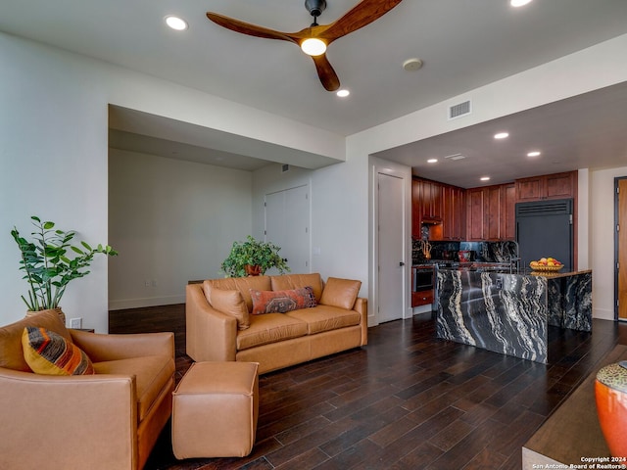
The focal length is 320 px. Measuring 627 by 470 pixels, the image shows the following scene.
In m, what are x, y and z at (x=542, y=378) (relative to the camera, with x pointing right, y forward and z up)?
(2.11, 2.93, -1.33)

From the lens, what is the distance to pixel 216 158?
6422mm

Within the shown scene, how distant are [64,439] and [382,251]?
14.0 ft

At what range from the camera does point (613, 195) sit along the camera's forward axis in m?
5.29

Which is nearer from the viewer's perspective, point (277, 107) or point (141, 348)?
point (141, 348)

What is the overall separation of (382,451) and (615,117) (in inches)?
156

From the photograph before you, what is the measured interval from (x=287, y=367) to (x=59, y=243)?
2414mm

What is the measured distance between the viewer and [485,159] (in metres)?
4.89

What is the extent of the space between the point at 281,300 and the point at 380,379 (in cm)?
133

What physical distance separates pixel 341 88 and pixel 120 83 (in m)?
2.24

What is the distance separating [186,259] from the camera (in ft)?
22.0

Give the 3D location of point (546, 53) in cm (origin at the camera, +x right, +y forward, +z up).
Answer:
(205, 280, 160)

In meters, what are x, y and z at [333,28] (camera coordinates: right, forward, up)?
(0.13, 2.04, 1.33)

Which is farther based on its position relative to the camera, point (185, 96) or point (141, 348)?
point (185, 96)

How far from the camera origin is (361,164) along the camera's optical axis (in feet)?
15.9

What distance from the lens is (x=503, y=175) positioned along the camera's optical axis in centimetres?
599

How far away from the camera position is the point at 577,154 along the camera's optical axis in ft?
15.0

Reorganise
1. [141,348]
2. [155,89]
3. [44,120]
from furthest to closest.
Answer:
[155,89]
[44,120]
[141,348]

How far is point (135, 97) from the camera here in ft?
10.5

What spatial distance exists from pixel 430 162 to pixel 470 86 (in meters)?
1.77

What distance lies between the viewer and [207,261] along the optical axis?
275 inches

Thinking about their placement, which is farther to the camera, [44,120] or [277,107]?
[277,107]

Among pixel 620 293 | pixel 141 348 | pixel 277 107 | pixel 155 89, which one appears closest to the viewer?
pixel 141 348
